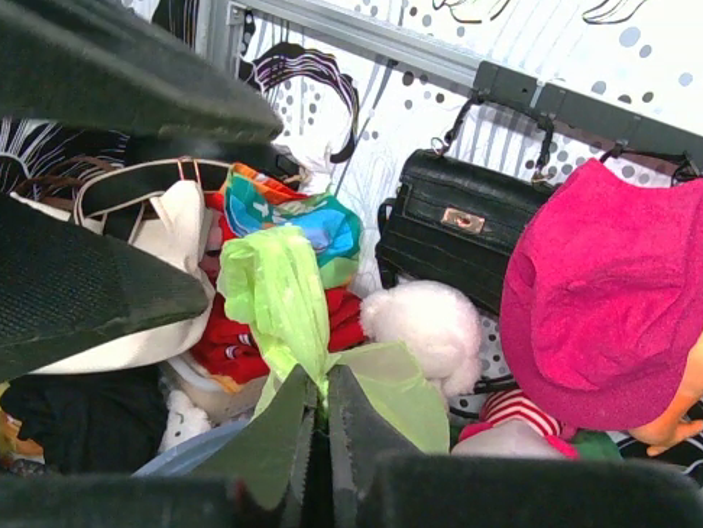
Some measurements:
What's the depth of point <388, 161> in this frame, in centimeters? around 71.6 cm
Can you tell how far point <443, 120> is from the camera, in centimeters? around 66.0 cm
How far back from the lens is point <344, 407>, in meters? around 0.107 m
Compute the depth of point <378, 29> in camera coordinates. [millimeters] around 649 mm
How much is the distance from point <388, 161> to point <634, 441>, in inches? around 17.2 in
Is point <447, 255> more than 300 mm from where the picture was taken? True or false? true
